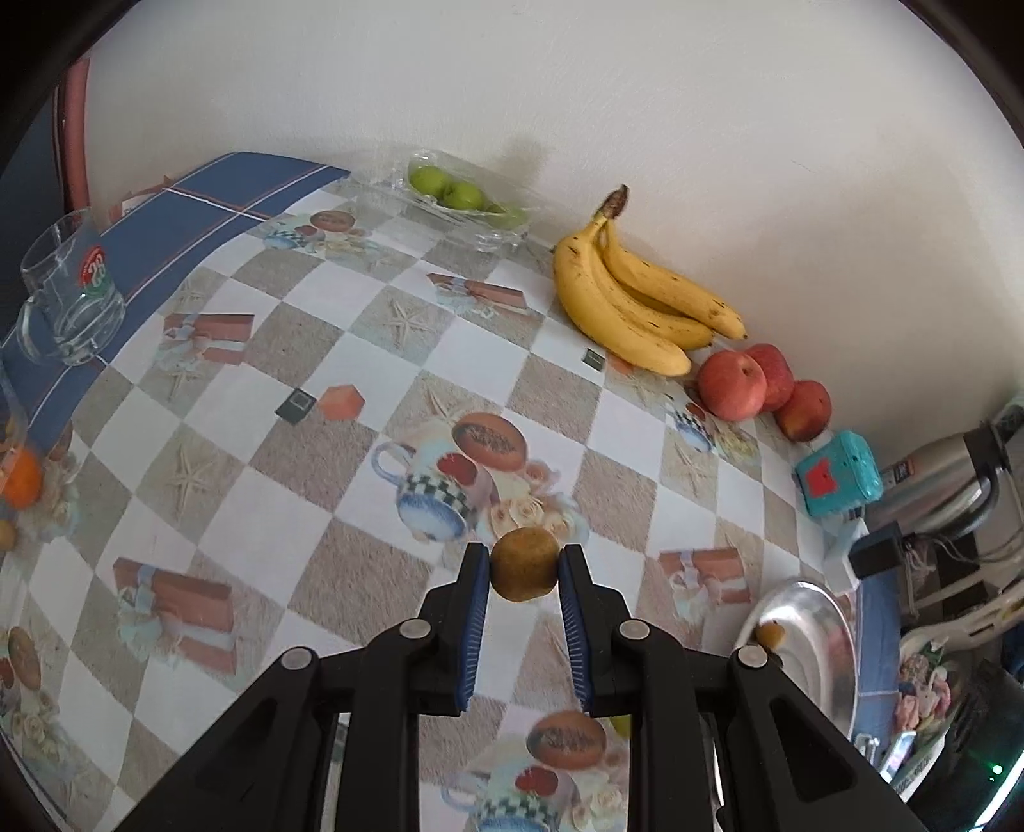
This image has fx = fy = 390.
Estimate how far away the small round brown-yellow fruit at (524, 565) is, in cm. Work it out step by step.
True size ≈ 2.4 cm
Edge pixels: (524, 527), (524, 600)
Size in pixels = 600 - 527 = 73 px
Distance = focal length · true size / size in pixels = 390 · 2.4 / 73 = 12.8 cm
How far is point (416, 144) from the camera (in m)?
0.357
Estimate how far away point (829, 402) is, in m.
0.377
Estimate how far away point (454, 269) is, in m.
0.343
